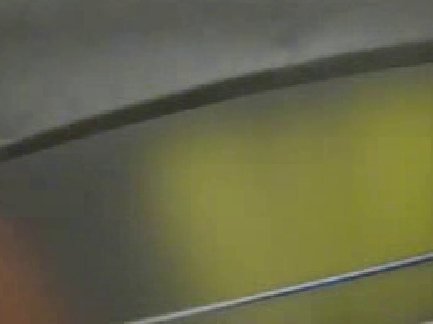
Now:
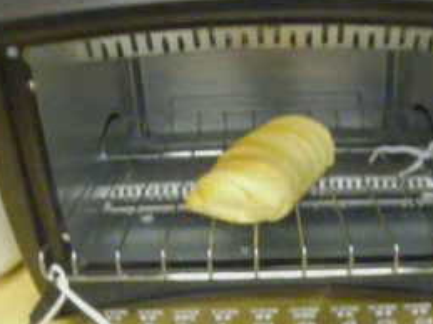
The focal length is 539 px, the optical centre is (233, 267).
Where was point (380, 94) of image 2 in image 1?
hidden
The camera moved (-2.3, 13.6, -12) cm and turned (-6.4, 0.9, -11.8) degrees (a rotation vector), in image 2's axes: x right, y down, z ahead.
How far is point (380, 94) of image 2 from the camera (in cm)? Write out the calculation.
Same point in image 1: hidden, so can't triangulate
Estimated depth ≈ 42.7 cm
